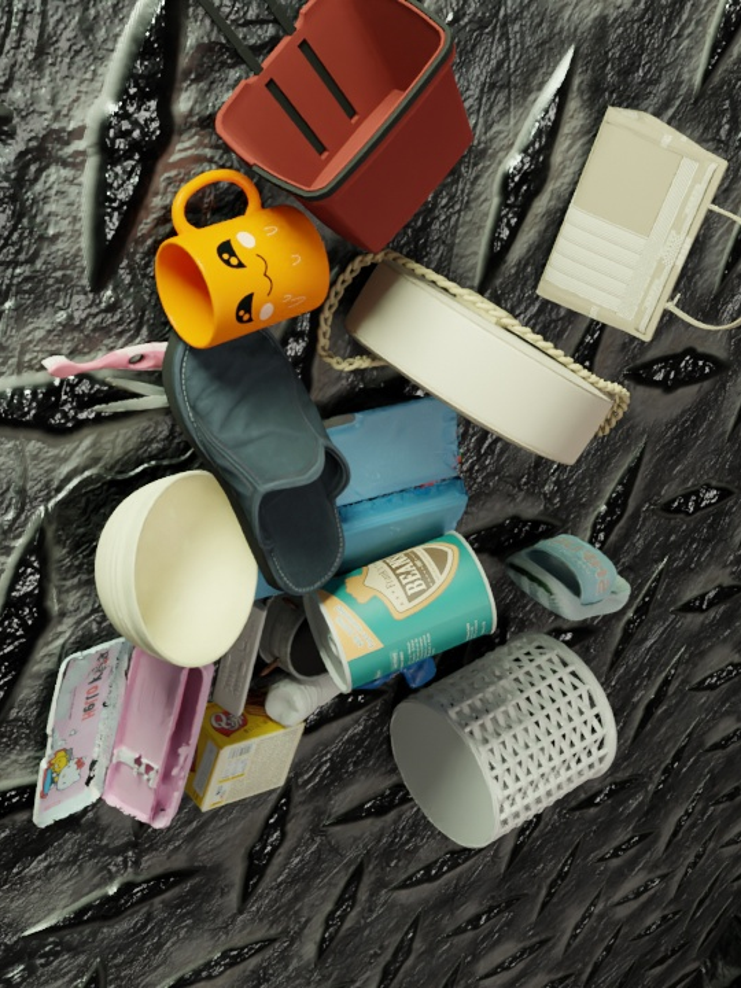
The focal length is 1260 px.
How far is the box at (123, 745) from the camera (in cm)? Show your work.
Edge pixels: (119, 638), (79, 811)
Actual size ≈ 15.4 cm
Size in the image = √((119 − 79)² + (811 − 638)²) = 178 px
Depth = focal length × actual size / size in the image = 1260 × 15.4 / 178 = 109.0 cm
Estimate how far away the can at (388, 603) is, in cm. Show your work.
Edge pixels: (316, 646), (486, 575)
Actual size ≈ 16.4 cm
Size in the image = √((486 − 316)² + (646 − 575)²) = 184 px
Depth = focal length × actual size / size in the image = 1260 × 16.4 / 184 = 112.3 cm
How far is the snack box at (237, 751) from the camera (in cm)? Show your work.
Edge pixels: (187, 795), (302, 725)
Actual size ≈ 13.2 cm
Size in the image = √((302 − 187)² + (795 − 725)²) = 135 px
Depth = focal length × actual size / size in the image = 1260 × 13.2 / 135 = 123.2 cm
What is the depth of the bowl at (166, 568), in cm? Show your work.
Edge pixels: (185, 471), (185, 667)
Actual size ≈ 15.3 cm
Size in the image = 667 − 471 = 196 px
Depth = focal length × actual size / size in the image = 1260 × 15.3 / 196 = 98.4 cm
